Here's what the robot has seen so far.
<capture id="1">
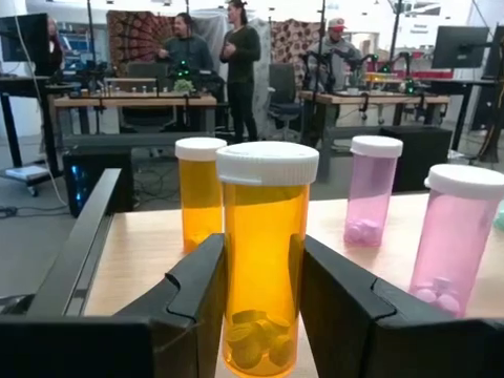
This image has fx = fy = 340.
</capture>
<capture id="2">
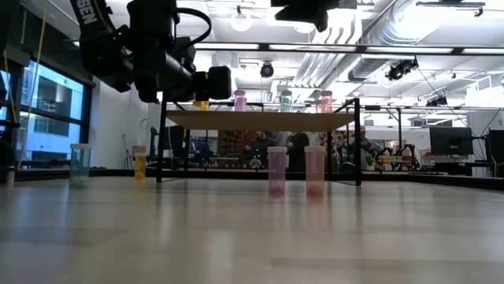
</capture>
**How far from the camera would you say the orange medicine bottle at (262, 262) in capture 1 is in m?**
Approx. 0.09 m.

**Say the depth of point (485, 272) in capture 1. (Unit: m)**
Approx. 0.18 m.

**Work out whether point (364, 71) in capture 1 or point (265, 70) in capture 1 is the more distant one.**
Point (265, 70) in capture 1.

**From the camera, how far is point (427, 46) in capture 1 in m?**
Approx. 4.12 m.

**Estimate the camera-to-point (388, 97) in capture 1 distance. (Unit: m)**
Approx. 3.16 m.

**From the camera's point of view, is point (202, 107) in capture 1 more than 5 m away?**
No.

